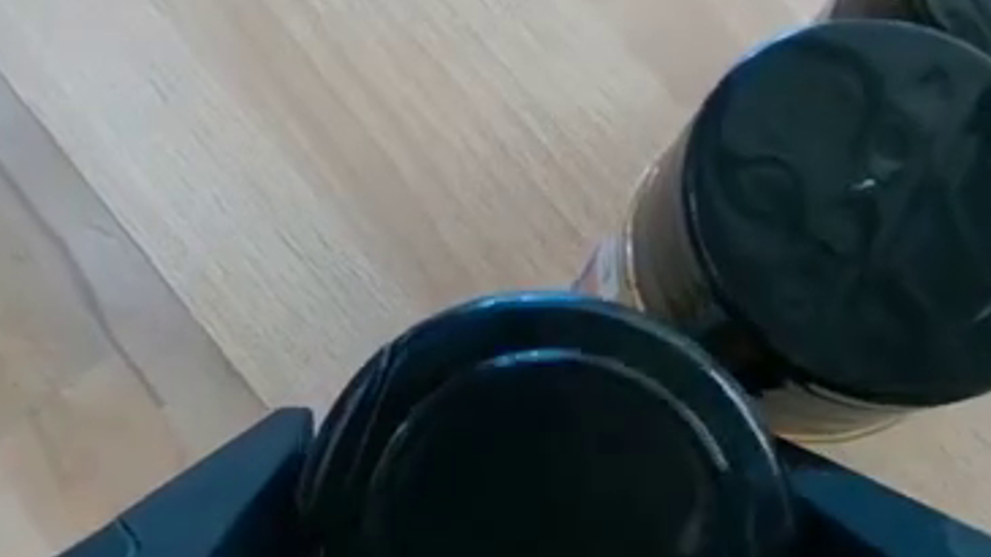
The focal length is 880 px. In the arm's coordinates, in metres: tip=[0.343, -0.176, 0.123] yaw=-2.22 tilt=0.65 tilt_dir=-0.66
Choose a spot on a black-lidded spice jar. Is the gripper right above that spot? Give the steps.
Black-lidded spice jar: at (544, 523)
Going straight down, the gripper lands at: (508, 442)
Error right in the image: about 0.001 m
Error up in the image: about -0.011 m
Image right, in the arm's axes = (cos(yaw), sin(yaw)) = (cos(-2.22), sin(-2.22)) = (-0.605, -0.797)
Image up, in the arm's axes = (-sin(yaw), cos(yaw)) = (0.797, -0.605)
Move = error right * image right + error up * image up = 0.001 * (-0.605, -0.797) + (-0.011) * (0.797, -0.605) = (-0.009, 0.006) m
Target = tip + move = (0.343, -0.176) + (-0.009, 0.006) = (0.334, -0.170) m
Distance to move = sqrt((-0.009)^2 + 0.006^2) = 0.011 m
Lined up (within 0.02 m)? 0.011 < 0.02, so yes
